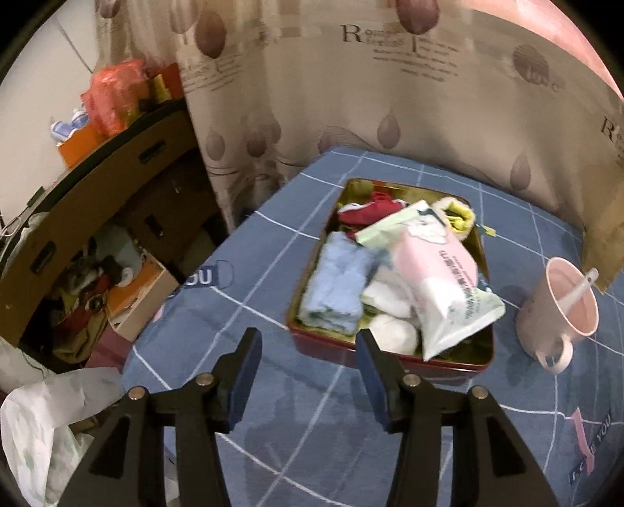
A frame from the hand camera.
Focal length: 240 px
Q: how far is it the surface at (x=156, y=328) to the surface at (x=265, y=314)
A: 13.9 centimetres
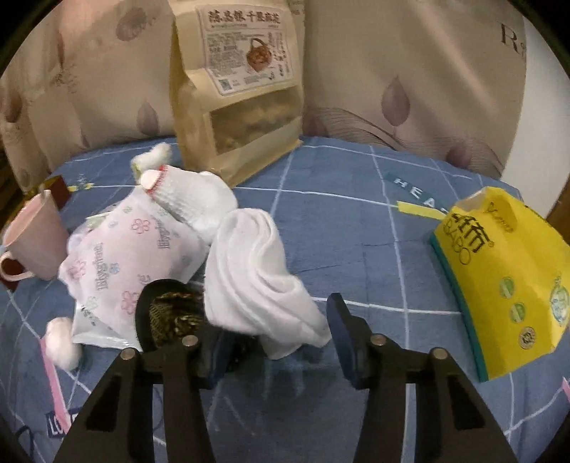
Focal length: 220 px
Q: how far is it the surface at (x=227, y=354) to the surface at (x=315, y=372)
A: 6.4 centimetres
